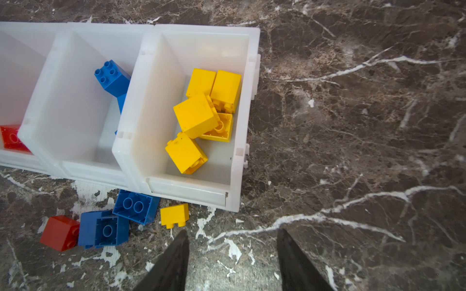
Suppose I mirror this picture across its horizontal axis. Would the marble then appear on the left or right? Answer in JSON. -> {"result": "right"}
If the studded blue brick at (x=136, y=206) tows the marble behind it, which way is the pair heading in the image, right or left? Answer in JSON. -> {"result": "left"}
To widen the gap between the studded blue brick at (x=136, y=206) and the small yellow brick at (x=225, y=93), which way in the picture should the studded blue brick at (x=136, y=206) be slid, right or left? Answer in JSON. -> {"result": "left"}
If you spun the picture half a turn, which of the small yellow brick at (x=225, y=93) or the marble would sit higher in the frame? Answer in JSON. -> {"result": "the marble"}
